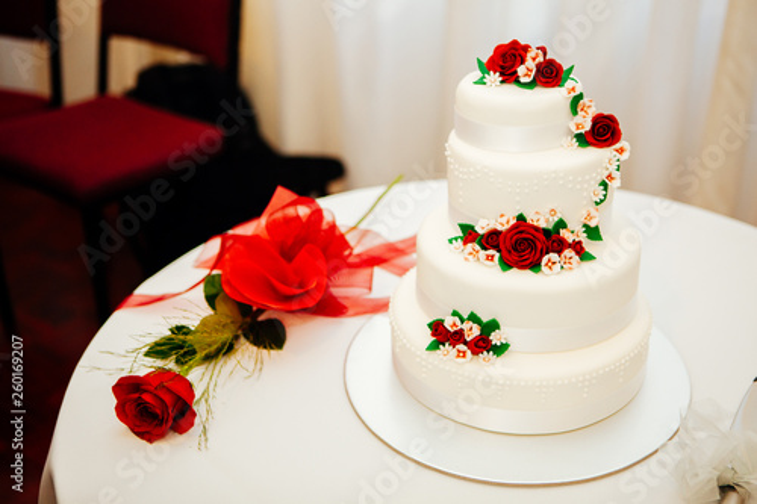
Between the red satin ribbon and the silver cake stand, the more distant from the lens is the red satin ribbon.
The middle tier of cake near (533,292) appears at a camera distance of 1.28 m.
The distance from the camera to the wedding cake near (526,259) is 1.28 m.
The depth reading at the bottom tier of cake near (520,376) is 1.30 m.
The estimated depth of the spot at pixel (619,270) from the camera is 1.31 m.
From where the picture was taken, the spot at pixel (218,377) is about 1.45 m away.
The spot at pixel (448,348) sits 1.32 m from the camera.
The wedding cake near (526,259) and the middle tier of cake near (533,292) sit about 0.04 m from each other.
